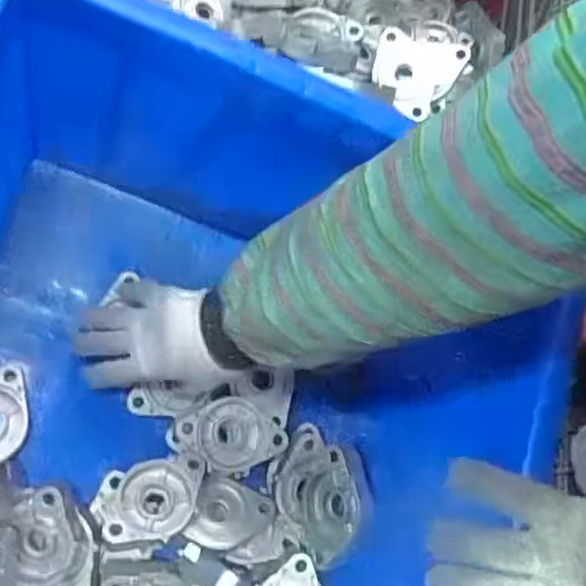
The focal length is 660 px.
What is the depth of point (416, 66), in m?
0.670
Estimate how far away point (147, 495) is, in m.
0.529
